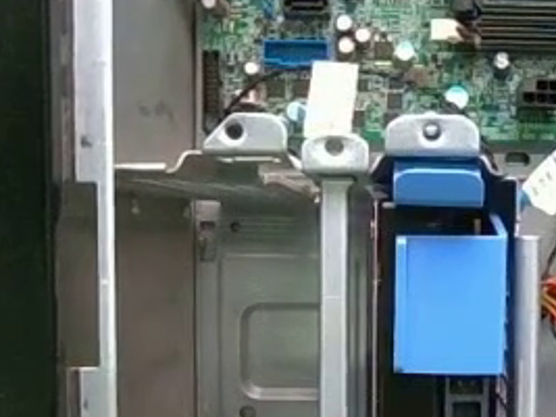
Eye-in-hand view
Input: Order the disk at (450, 401) and the surface at (236, 317) by distance to the camera: which is closest?
Output: The nearer one is the disk at (450, 401).
Input: Which is closer to the camera if you compare the surface at (109, 415) and the surface at (319, 17)?
Output: That would be the surface at (109, 415).
Input: How far is the surface at (390, 282) to the disk at (450, 401)?
Output: Approximately 26 millimetres.
Input: What depth does the camera see the surface at (57, 251) at?
Output: Roughly 148 millimetres from the viewpoint.
Input: Any idea how far the surface at (373, 215) is from the surface at (319, 17)?
Output: It comes to 152 millimetres.
Input: Distance of the surface at (373, 215) from the lens?
Output: It's 158 millimetres away.
